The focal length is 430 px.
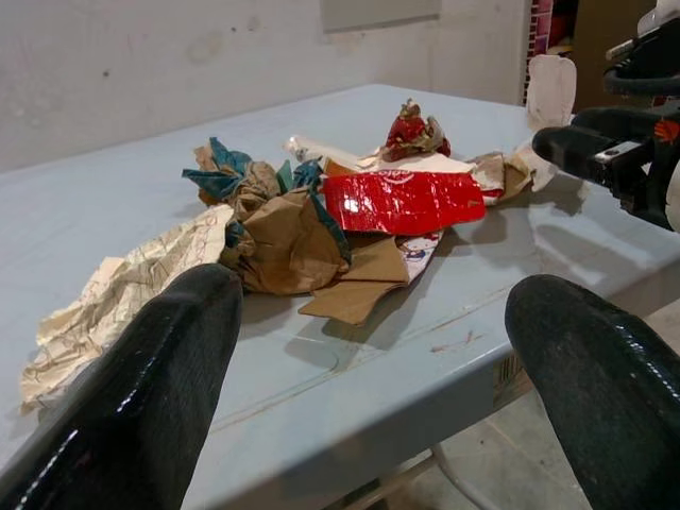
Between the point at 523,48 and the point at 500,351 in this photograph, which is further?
the point at 523,48

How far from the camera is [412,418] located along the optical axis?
0.659ft

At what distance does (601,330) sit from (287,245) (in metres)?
0.21

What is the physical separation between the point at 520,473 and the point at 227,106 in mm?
954

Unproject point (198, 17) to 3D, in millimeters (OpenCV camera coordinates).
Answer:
(-273, -448, 810)

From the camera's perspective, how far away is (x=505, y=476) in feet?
2.89

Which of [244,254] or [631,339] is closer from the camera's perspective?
[631,339]

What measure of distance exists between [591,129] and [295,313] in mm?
210

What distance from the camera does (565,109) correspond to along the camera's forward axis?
0.28 meters

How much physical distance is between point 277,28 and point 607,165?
0.79 m

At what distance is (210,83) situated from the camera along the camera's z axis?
84.5 centimetres

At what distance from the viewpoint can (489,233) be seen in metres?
0.32

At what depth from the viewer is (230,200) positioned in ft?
1.23

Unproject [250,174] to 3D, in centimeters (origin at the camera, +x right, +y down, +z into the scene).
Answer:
(-8.4, -7.3, 39.2)

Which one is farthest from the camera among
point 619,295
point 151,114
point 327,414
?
point 151,114

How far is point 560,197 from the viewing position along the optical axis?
0.35 meters

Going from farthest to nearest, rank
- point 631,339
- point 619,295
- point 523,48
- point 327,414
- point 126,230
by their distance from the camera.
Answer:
point 523,48
point 126,230
point 619,295
point 327,414
point 631,339

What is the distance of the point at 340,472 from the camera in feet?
0.63

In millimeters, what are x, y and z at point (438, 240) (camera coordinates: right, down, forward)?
(65, -10, 294)

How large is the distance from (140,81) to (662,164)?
85.3 cm

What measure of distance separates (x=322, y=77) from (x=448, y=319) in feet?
2.59

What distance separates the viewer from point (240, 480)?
17.2 centimetres

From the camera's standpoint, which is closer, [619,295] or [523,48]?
[619,295]
